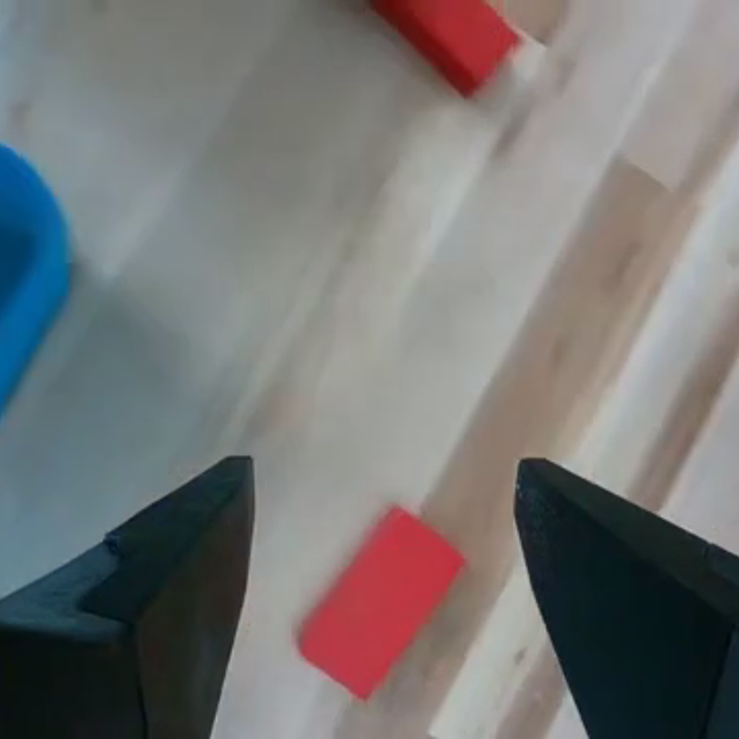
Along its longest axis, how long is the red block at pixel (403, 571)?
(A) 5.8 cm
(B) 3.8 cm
(A)
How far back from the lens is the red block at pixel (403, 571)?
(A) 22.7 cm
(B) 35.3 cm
(A)
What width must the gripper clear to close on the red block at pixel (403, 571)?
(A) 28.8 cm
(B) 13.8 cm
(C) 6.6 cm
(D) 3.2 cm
(D)
